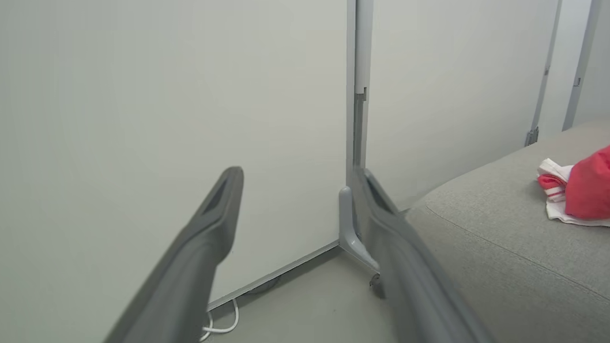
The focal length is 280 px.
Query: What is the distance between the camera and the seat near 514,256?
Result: As far as I can tell, the seat near 514,256 is 37.4 centimetres from the camera.
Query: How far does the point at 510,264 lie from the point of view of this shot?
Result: In camera coordinates, the point at 510,264 has a depth of 37.2 centimetres.
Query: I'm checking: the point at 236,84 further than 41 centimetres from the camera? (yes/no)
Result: yes
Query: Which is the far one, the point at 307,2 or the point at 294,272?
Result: Checking the point at 307,2 against the point at 294,272, the farther from the camera turns out to be the point at 294,272.
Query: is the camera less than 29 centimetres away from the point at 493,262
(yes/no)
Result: no
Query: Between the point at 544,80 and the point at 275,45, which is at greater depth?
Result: Between the point at 275,45 and the point at 544,80, the one that lies farther from the camera is the point at 544,80.
